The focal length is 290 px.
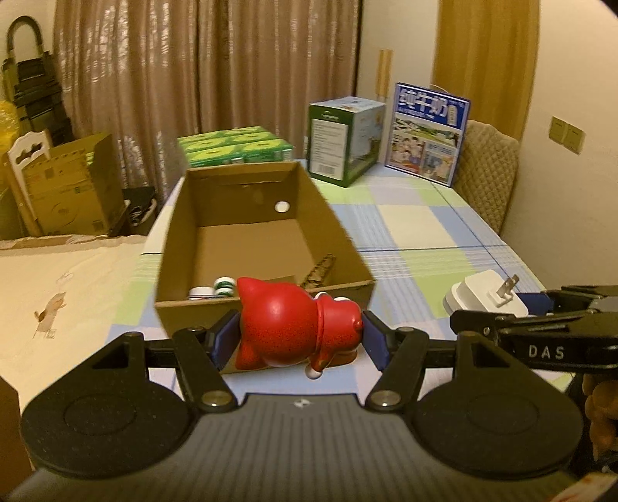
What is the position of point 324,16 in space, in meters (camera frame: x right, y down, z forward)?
(0.125, -1.260, 1.212)

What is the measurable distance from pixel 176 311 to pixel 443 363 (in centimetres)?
22.1

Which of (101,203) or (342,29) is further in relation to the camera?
(342,29)

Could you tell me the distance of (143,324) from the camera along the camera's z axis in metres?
0.362

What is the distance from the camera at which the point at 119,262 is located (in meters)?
0.855

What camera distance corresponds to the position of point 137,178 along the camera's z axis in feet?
5.382

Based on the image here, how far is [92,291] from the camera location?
2.414 ft

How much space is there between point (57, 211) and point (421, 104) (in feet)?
4.748

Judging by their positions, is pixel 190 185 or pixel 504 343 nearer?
pixel 504 343

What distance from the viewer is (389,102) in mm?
1082

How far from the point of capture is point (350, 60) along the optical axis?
4.488ft

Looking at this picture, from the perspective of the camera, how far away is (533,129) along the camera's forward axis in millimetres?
806

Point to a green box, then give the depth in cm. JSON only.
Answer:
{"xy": [343, 138], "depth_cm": 66.7}

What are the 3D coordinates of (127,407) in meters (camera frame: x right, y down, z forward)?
(-0.040, 0.037, 0.049)

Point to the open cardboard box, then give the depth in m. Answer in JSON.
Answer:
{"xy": [257, 251], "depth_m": 0.512}

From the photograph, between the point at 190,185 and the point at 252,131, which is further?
the point at 252,131

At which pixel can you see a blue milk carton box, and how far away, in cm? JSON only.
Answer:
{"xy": [425, 133], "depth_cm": 75.6}

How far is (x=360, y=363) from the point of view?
340 millimetres

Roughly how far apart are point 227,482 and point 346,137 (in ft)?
2.315

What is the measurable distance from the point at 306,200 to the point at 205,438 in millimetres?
477
